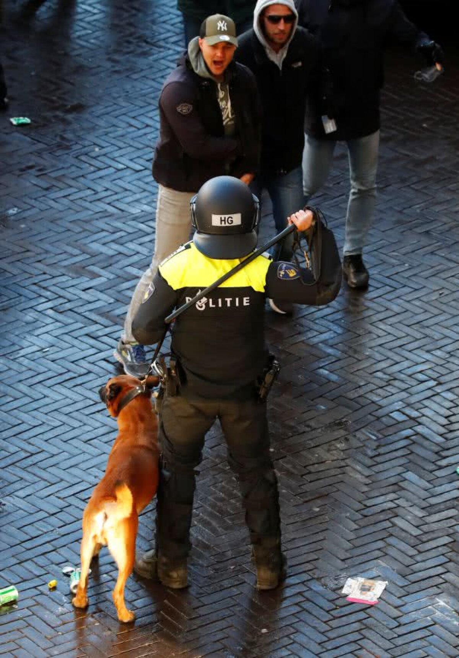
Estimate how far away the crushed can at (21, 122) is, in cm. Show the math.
Endpoints: (10, 121), (31, 121)
Actual size ≈ 19.8 cm
Size in the image = 31 − 10 = 21 px
Focal length ≈ 2480 px
Depth = focal length × actual size / size in the image = 2480 × 19.8 / 21 = 2338.3 cm
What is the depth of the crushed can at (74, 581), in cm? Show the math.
Endpoints: (75, 568), (73, 594)
Actual size ≈ 14.1 cm
Size in the image = √((75 − 73)² + (594 − 568)²) = 26 px
Depth = focal length × actual size / size in the image = 2480 × 14.1 / 26 = 1344.9 cm
